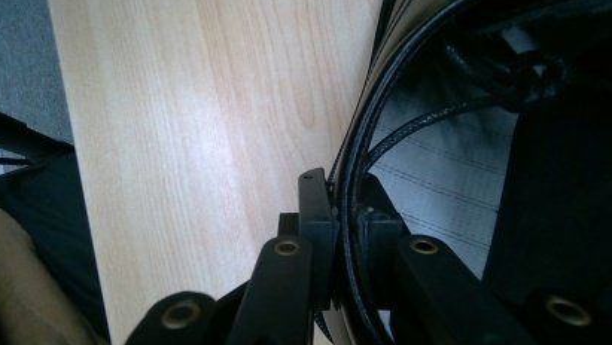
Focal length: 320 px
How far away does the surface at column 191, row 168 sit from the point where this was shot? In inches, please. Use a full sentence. Relative to the camera, the surface at column 191, row 168 sits at a depth of 6.9in.
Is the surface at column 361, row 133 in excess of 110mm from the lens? Nope
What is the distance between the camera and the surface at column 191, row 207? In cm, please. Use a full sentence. Seen from the camera, the surface at column 191, row 207 lies at a depth of 17.3cm.
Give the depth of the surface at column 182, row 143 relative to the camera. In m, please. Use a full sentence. The surface at column 182, row 143 has a depth from the camera of 0.177m.
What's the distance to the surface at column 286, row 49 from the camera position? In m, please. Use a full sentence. Along the camera's viewing axis, the surface at column 286, row 49 is 0.178m out.
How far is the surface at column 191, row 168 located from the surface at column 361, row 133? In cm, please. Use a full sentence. A string stretched from the surface at column 191, row 168 to the surface at column 361, row 133 would measure 12.3cm.
